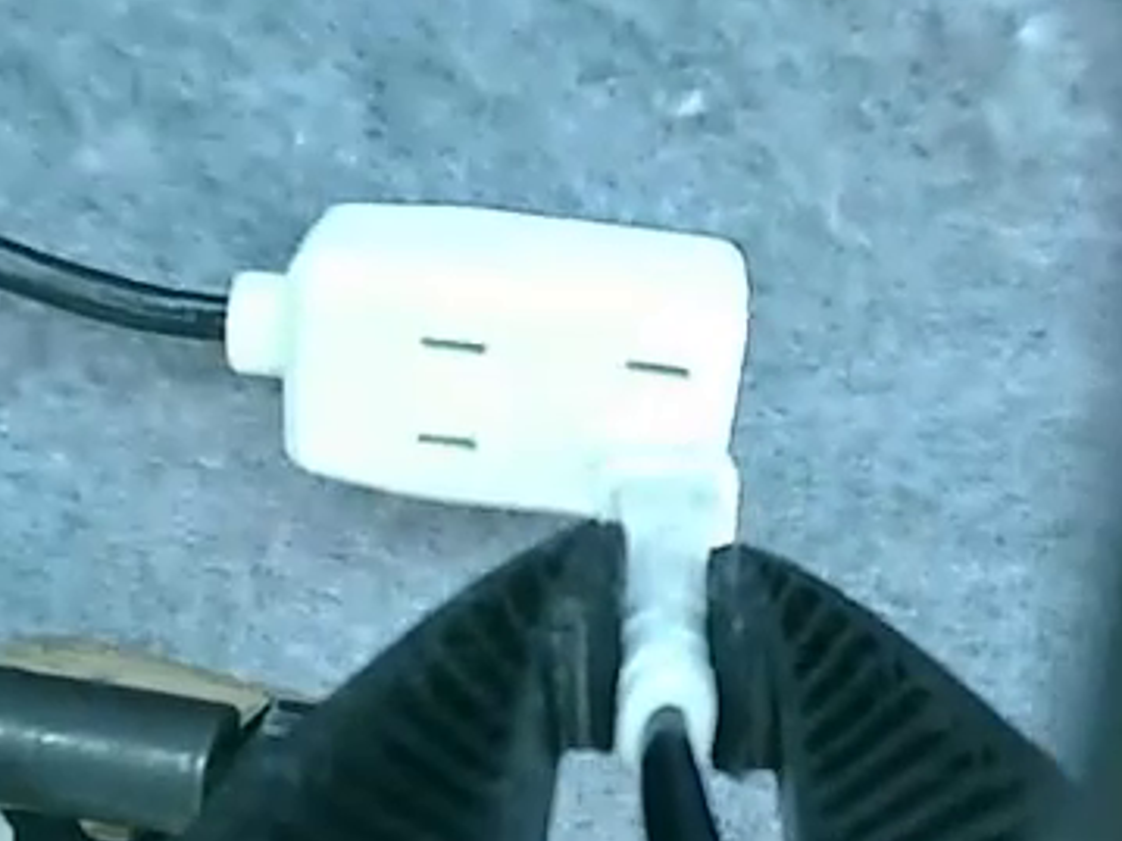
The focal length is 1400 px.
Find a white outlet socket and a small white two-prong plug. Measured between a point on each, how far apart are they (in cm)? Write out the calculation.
White outlet socket: pixel (517, 354), depth ≈ 15.2 cm
Small white two-prong plug: pixel (664, 670), depth ≈ 11.8 cm
Offset across the image ≈ 3.1 cm
Depth offset = 15.2 - 11.8 = 3.4 cm
Total distance = √(offset across the image² + depth offset²) = √(3.1² + 3.4²) = 4.6 cm
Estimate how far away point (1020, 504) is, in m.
0.181
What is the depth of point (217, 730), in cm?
19.1
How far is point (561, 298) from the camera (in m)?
0.149
